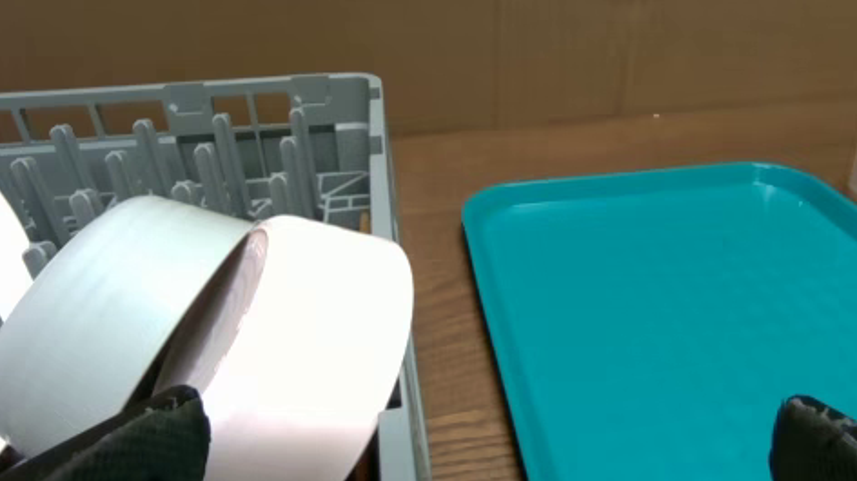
In this image, is the white bowl at column 285, row 351 less than 20 centimetres from the tips of the fingers?
=> Yes
Could you tell me how far to the left or right the teal tray at column 701, row 291 is from the fingers (cm)? Roughly is fine. Don't use digits.
=> Fourteen centimetres right
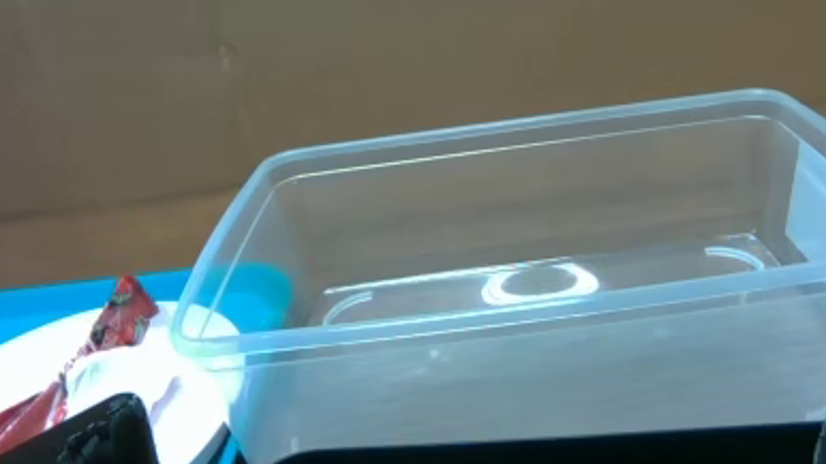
In this image, is the plate at column 13, row 370 less than 20 centimetres from the tips of the fingers?
=> No
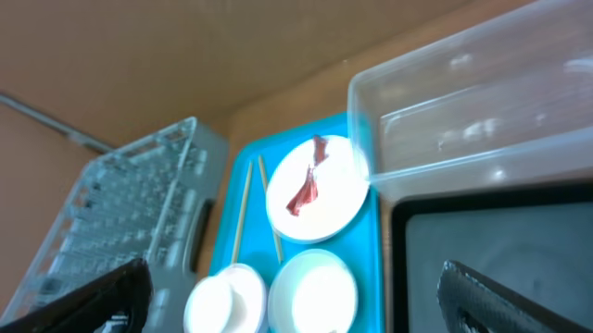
In this image, is the teal tray at column 355, row 244 less than 20 centimetres from the tips of the fingers?
=> No
